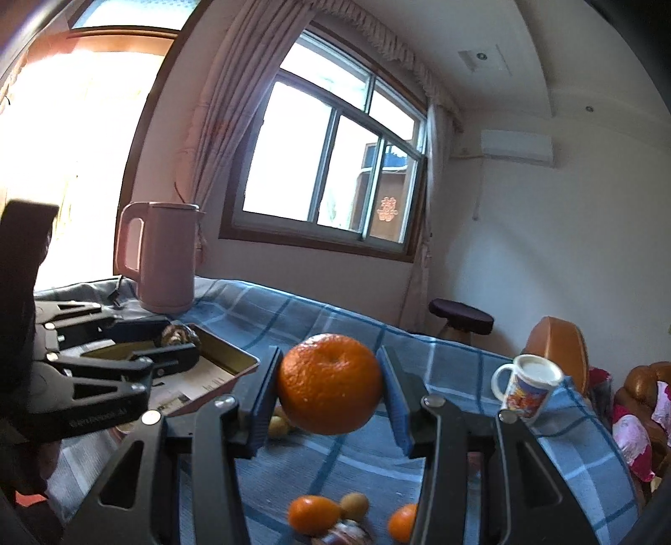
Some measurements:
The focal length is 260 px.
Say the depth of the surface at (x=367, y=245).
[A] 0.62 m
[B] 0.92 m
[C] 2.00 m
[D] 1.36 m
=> C
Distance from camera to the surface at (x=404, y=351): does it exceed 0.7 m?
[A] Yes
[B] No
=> B
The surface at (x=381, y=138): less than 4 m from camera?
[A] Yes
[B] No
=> A
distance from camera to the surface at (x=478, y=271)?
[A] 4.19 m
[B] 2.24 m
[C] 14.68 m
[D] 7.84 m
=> B
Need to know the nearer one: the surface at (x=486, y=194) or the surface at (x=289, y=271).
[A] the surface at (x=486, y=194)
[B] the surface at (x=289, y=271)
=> B
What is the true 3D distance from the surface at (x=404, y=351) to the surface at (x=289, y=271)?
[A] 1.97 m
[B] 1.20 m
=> B
